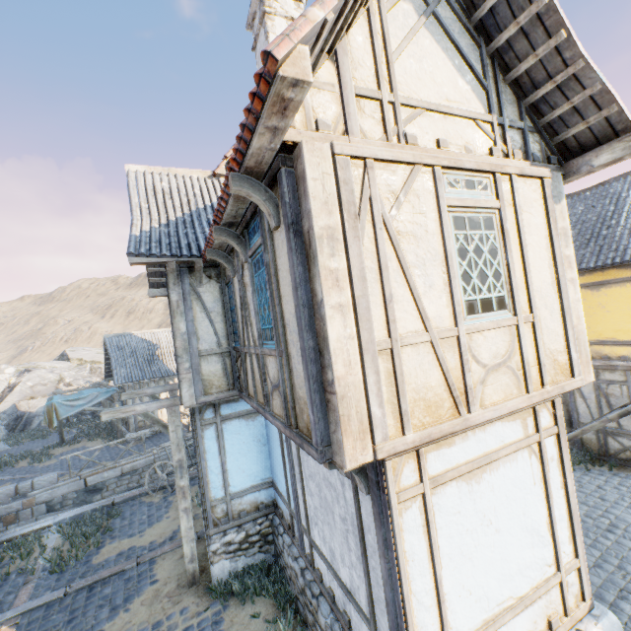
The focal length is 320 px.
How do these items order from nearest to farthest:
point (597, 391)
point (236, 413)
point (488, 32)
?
point (488, 32) → point (236, 413) → point (597, 391)

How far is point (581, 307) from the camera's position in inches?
176

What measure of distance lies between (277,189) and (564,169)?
437 cm

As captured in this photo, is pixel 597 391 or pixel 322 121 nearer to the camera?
pixel 322 121

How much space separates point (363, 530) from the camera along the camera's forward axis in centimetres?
369

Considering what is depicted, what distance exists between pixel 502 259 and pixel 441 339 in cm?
143

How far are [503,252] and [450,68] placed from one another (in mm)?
2388

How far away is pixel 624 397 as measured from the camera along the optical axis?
9.07 meters

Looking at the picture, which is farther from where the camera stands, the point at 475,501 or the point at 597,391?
the point at 597,391

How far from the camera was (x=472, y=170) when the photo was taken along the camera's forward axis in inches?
147

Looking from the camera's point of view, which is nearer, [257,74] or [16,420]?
[257,74]

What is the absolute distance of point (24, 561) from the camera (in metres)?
8.58

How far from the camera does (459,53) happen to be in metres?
4.00

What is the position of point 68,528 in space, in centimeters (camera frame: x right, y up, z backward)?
(-739, -639, -945)

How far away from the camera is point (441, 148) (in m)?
3.68

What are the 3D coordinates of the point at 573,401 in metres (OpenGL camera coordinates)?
(8.29, -2.77, -10.14)

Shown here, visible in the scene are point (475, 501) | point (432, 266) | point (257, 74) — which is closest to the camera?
point (257, 74)

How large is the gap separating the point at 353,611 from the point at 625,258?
10248 millimetres

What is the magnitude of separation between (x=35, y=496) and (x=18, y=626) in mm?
8173

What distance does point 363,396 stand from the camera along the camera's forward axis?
2.93 meters

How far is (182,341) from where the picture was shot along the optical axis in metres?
6.57

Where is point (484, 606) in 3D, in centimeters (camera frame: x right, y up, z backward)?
(191, -330, -357)

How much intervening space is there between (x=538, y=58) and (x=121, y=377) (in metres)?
21.5
